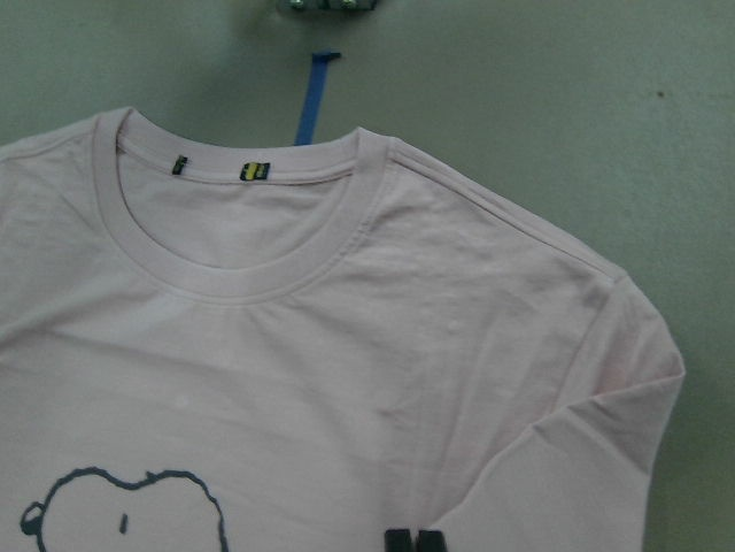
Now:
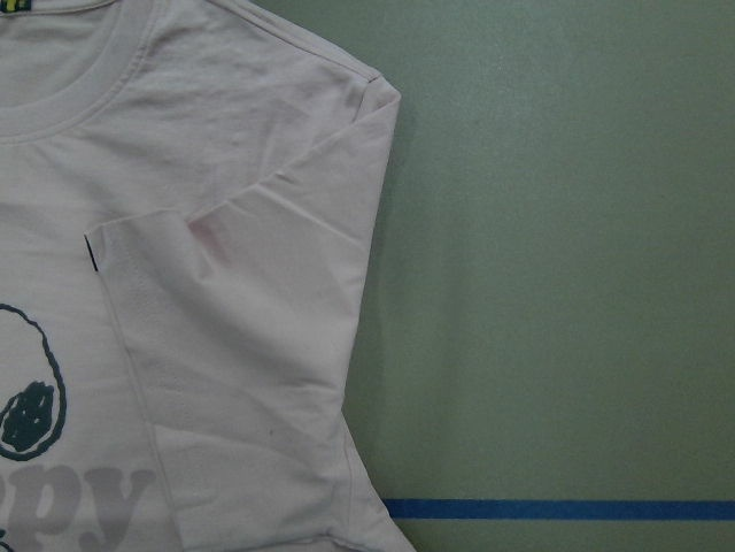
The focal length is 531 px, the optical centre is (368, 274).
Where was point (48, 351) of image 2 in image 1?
[223, 535]
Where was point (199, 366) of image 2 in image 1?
out of view
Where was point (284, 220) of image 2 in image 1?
[498, 429]
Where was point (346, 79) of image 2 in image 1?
[586, 277]
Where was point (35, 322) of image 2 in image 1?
[215, 499]
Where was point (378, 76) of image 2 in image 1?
[624, 275]
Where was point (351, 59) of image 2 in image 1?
[592, 253]
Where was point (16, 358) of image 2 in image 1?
[189, 536]
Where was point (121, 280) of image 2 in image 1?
[309, 468]
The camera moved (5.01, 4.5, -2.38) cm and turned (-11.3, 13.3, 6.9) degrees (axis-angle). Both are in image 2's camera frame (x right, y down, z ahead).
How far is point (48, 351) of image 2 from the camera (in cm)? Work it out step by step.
In image 1: (223, 535)
Lens distortion: small
Corrected for the turn = (223, 535) rotated by (11.3, -13.3, -6.9) degrees = (125, 454)
Parallax in y = 454 - 351 = 103 px
Pixels from centre = 454 - 274 = 180 px
Depth = (focal length * move down - pixels from centre * move ahead) / parallax = (531 * 4.5 - 180 * (-2.38)) / 103 = (2389.5 - (-428.4)) / 103 = 2817.9 / 103 = 27.4 cm
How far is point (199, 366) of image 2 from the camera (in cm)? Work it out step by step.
In image 1: out of view, so can't triangulate
Depth ≈ 27.3 cm
